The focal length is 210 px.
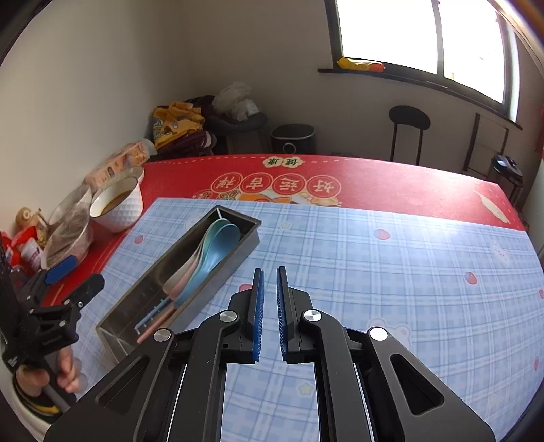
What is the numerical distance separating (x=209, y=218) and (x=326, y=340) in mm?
297

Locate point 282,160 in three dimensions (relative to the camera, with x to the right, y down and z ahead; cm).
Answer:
(3.5, -16.5, 51.5)

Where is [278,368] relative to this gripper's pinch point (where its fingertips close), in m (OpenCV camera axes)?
(0.010, 0.119, 0.062)

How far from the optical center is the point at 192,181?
20.00 inches

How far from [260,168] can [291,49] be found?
0.87 m

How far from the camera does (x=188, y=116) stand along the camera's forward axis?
0.84m

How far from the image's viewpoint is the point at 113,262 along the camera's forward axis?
33.7 centimetres

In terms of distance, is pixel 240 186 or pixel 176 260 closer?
pixel 176 260

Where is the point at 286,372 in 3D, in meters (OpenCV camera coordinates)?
(0.020, 0.159, 0.187)

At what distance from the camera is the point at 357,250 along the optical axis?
290 mm

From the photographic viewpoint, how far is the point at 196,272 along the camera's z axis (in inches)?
10.67

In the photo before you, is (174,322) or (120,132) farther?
(120,132)

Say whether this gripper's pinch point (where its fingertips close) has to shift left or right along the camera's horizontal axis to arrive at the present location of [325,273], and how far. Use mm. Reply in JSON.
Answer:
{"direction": "right", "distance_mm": 76}

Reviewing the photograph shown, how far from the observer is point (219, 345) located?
0.06 m

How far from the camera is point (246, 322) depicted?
76mm

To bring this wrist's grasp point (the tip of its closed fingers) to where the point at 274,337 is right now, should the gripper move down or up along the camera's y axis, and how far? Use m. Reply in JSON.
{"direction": "down", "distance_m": 0.093}

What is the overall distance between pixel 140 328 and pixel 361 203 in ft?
1.39

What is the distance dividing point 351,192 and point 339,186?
30 millimetres

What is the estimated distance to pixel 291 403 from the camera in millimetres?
159

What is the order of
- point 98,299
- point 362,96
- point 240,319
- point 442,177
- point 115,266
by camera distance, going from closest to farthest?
point 240,319 → point 98,299 → point 115,266 → point 442,177 → point 362,96

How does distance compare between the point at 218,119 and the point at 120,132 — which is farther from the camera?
the point at 218,119

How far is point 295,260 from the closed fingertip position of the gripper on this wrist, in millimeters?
171

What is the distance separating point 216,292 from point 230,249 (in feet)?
0.22

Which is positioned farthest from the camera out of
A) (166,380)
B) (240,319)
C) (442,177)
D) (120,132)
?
(120,132)

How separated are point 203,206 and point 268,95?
3.094ft

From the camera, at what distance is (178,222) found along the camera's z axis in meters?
0.40

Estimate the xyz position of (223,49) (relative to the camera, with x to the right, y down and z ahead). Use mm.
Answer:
(-257, -1019, 871)
